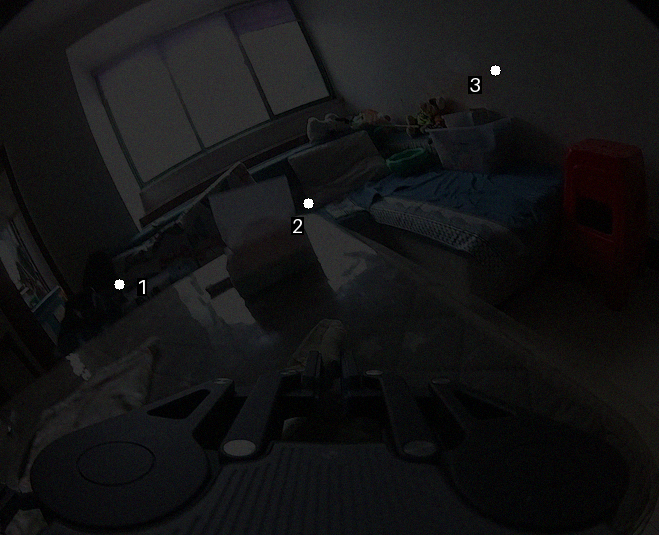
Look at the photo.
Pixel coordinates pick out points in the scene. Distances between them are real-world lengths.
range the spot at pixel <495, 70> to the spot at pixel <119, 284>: 2.6 metres.
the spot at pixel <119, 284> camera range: 1.7 metres.
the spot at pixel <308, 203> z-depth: 2.0 metres.
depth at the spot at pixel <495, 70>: 1.1 metres.
